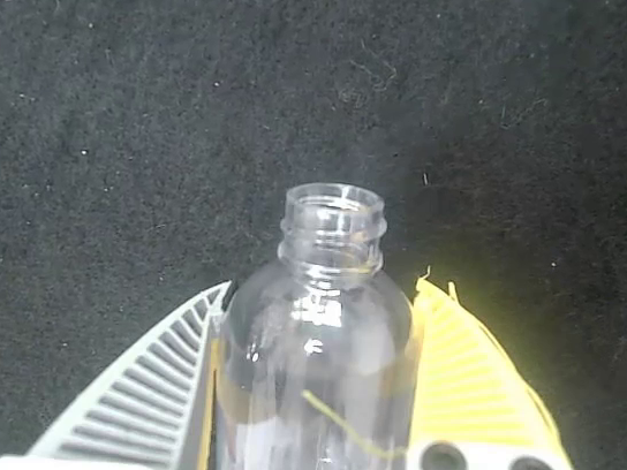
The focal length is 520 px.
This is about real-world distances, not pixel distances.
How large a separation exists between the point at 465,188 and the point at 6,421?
17.5 centimetres

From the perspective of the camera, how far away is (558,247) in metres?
0.147

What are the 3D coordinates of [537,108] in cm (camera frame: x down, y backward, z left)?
(-3.3, -13.7, -5.8)

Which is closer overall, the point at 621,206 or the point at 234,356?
the point at 234,356

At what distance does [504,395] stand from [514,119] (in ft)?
0.250

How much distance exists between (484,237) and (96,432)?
109 millimetres

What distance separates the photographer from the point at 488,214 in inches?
5.76

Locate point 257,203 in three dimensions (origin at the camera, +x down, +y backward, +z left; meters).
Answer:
(-0.009, -0.153, 0.016)

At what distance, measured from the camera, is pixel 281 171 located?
14.9cm

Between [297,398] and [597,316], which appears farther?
[597,316]

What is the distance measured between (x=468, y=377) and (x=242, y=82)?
0.310ft

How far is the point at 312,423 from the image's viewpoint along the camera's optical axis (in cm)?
10.0

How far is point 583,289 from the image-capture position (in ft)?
0.491

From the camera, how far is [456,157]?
143 mm

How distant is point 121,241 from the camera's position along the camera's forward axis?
16.1 centimetres

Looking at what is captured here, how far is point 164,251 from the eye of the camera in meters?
0.161

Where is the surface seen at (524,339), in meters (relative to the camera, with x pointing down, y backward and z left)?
(0.031, -0.156, -0.062)

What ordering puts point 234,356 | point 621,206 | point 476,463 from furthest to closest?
point 621,206 → point 234,356 → point 476,463

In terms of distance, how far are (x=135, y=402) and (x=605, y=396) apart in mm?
137

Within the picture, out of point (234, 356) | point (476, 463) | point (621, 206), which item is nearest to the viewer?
point (476, 463)

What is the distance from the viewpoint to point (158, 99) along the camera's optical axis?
0.147 m

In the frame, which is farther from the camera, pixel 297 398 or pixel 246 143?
pixel 246 143

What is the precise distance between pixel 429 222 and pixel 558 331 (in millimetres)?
50
